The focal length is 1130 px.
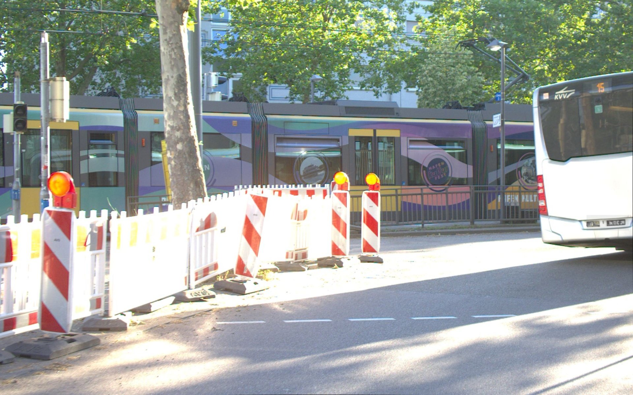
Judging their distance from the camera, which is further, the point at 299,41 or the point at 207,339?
the point at 299,41

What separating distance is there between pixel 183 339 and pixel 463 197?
20.4 m

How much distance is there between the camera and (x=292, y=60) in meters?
46.7

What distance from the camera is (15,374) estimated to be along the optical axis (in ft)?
28.0

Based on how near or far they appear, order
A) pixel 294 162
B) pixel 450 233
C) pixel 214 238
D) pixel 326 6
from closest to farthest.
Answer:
pixel 214 238
pixel 450 233
pixel 294 162
pixel 326 6

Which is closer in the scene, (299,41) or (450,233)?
(450,233)

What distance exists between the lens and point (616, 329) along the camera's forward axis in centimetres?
1152

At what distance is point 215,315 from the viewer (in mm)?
11818

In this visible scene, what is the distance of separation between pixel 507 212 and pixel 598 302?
1714cm

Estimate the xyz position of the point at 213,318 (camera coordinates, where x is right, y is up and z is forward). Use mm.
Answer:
(-1041, -1288, 11677)

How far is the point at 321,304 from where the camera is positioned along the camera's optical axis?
13.2 m

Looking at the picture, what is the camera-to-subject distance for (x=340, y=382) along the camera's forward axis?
845cm

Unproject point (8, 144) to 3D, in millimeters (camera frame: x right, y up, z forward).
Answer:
(-6492, 1048, 23979)

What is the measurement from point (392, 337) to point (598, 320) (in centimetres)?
266

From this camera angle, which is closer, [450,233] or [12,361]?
[12,361]

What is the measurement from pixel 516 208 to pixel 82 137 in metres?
10.6

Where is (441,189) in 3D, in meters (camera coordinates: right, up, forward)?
(3.34, 0.09, 29.72)

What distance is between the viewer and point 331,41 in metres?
47.6

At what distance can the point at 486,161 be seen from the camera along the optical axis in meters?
30.5

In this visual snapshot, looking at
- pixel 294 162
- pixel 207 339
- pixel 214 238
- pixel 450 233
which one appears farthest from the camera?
pixel 294 162

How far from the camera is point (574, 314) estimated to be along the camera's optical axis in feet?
41.5

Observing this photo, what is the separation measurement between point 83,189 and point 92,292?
1569cm

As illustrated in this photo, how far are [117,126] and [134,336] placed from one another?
1568 centimetres
